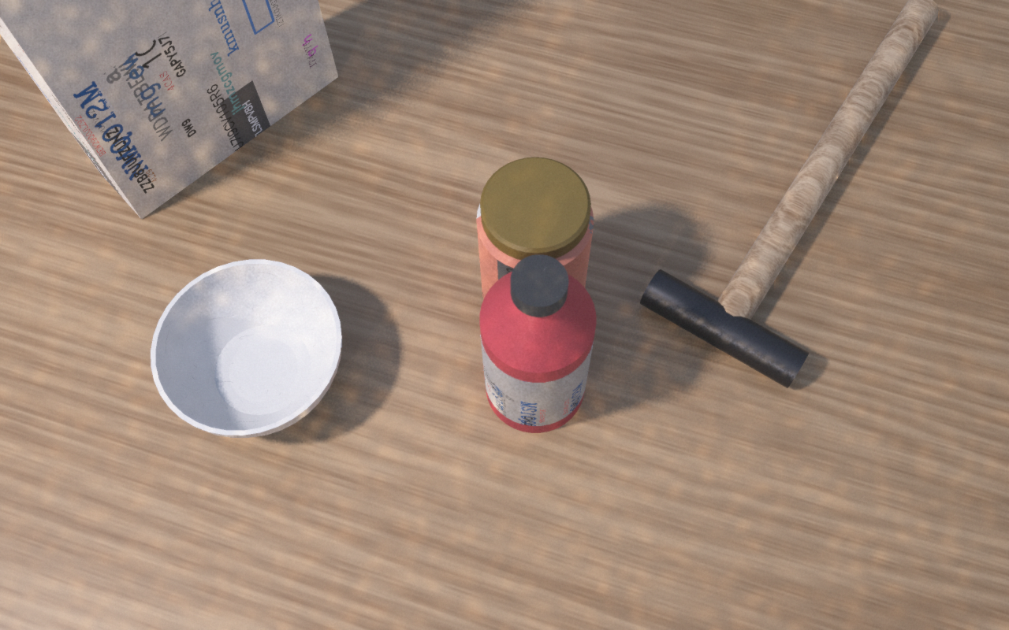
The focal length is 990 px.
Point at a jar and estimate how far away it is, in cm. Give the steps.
Position in the image: (534, 218)
Edge pixels: (477, 230), (593, 220)
Span in pixels = sqrt((593 - 477)**2 + (230 - 220)**2) = 116 px
Real span ~ 6.8 cm
Distance = focal length * real span / span in pixels = 990 * 6.8 / 116 = 58.0 cm
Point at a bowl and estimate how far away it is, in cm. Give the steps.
Position in the image: (247, 349)
Edge pixels: (151, 348), (340, 348)
Span in pixels = 340 - 151 = 189 px
Real span ~ 11.6 cm
Distance = focal length * real span / span in pixels = 990 * 11.6 / 189 = 60.8 cm
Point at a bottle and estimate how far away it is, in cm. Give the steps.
Position in the image: (537, 344)
Edge pixels: (480, 334), (590, 352)
Span in pixels = sqrt((590 - 480)**2 + (352 - 334)**2) = 111 px
Real span ~ 6.1 cm
Distance = focal length * real span / span in pixels = 990 * 6.1 / 111 = 54.4 cm
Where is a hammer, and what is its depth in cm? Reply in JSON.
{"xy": [791, 219], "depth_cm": 67.0}
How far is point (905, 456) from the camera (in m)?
0.627
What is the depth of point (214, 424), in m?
0.615
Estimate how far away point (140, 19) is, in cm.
58.0
